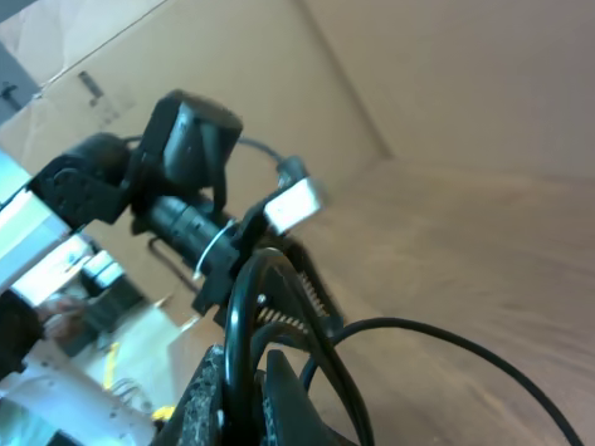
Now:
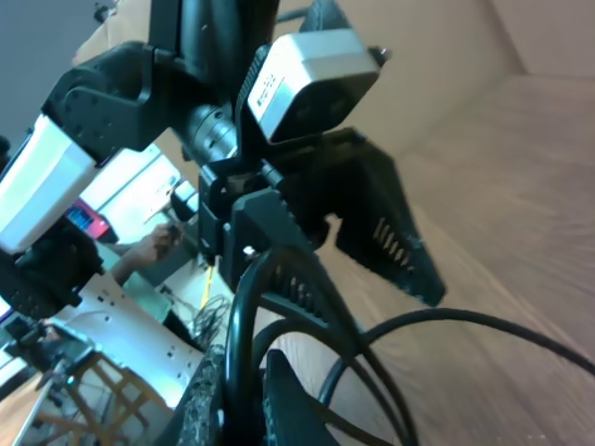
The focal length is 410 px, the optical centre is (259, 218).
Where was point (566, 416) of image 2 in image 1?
[446, 417]
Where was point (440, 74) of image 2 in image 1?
[328, 156]
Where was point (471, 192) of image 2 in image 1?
[361, 252]
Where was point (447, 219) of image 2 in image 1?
[344, 275]
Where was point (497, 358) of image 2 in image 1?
[394, 383]
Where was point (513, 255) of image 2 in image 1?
[397, 299]
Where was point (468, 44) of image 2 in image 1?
[347, 133]
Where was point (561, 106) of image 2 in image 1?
[418, 182]
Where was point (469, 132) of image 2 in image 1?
[355, 203]
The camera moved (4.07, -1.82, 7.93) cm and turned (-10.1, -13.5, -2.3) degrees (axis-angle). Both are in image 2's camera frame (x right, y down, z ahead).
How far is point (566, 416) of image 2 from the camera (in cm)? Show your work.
In image 1: (446, 417)
Lens distortion: small
With the camera's turn undone = (446, 417) rotated by (10.1, 13.5, 2.3) degrees = (551, 365)
Parallax in y = 365 - 416 = -51 px
Pixels from centre = 365 - 218 = 147 px
Depth = (focal length * move down - pixels from centre * move ahead) / parallax = (410 * (-1.82) - 147 * 7.93) / (-51) = (-746.2 - 1165.71) / (-51) = -1911.91 / (-51) = 37.5 cm
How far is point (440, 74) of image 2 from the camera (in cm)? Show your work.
In image 1: (328, 156)
Lens distortion: small
With the camera's turn undone = (328, 156) rotated by (10.1, 13.5, 2.3) degrees = (444, 77)
Parallax in x = 444 - 440 = 4 px, too small to triangulate
Estimated depth: about 97.0 cm
